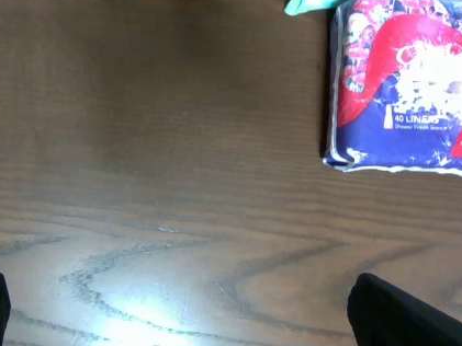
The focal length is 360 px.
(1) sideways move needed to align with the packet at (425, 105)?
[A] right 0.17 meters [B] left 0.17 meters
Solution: [A]
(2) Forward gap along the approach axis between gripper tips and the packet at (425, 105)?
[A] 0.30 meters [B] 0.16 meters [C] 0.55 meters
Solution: [B]
